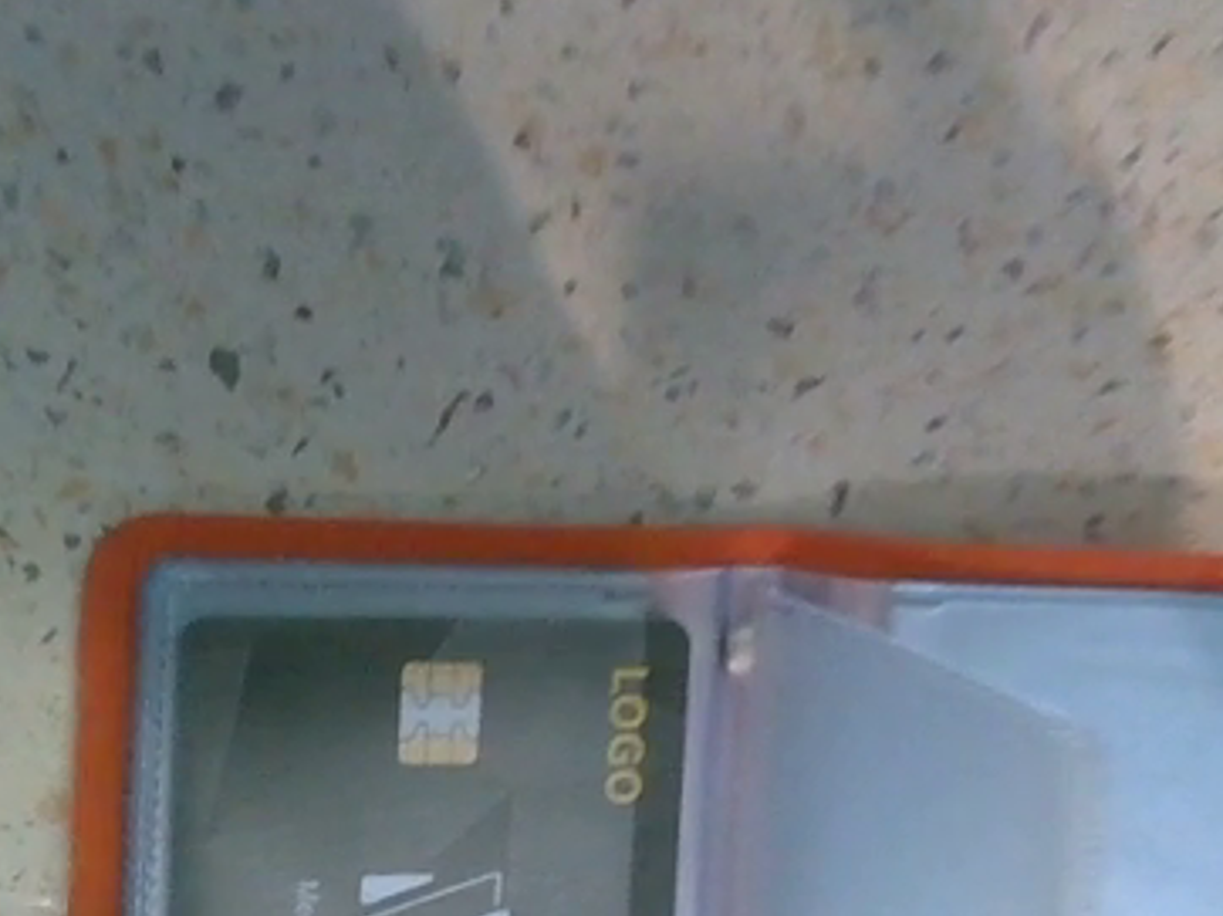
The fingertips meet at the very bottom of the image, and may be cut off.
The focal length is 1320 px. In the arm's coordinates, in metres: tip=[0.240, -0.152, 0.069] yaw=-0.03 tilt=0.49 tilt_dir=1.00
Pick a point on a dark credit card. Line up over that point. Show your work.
Dark credit card: pixel (423, 806)
Going straight down, the gripper lands at: (501, 695)
Gap right in the image ≈ -0.009 m
Gap up in the image ≈ -0.012 m
Image right, in the arm's axes = (cos(yaw), sin(yaw)) = (cos(-0.03), sin(-0.03)) = (1.000, -0.030)
Image up, in the arm's axes = (-sin(yaw), cos(yaw)) = (0.030, 1.000)
Move = gap right × image right + gap up × image up = -0.009 × (1.000, -0.030) + (-0.012) × (0.030, 1.000) = (-0.009, -0.012) m
New position = tip + move = (0.240, -0.152) + (-0.009, -0.012) = (0.231, -0.164) m
Length of the move = √((-0.009)² + (-0.012)²) = 0.015 m
Lined up to begin with (within 0.02 m)? 0.015 < 0.02, so yes
